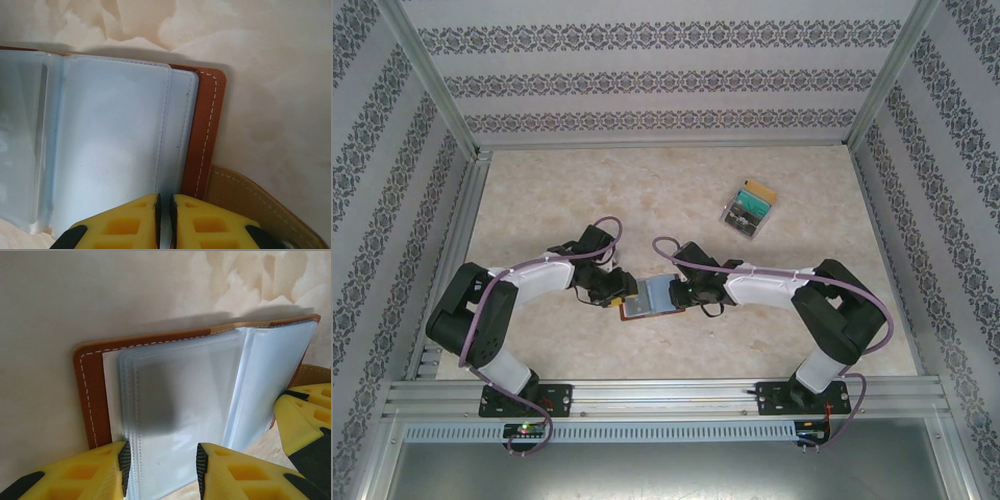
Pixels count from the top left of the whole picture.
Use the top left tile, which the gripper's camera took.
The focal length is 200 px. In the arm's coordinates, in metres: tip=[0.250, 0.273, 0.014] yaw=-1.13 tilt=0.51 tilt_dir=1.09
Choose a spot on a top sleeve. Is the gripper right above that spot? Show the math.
Top sleeve: at (165, 129)
Where the gripper would land: (166, 203)
Error right in the picture: about 0.001 m
Error up in the picture: about 0.035 m
Picture right, in the arm's axes = (cos(yaw), sin(yaw)) = (cos(-1.13), sin(-1.13)) = (0.427, -0.904)
Picture up, in the arm's axes = (-sin(yaw), cos(yaw)) = (0.904, 0.427)
Move = error right * picture right + error up * picture up = 0.001 * (0.427, -0.904) + 0.035 * (0.904, 0.427) = (0.032, 0.014) m
Goal = tip + move = (0.250, 0.273) + (0.032, 0.014) = (0.282, 0.287) m
Distance to move = sqrt(0.032^2 + 0.014^2) = 0.035 m
Lined up (within 0.02 m)? 0.035 >= 0.02, so no
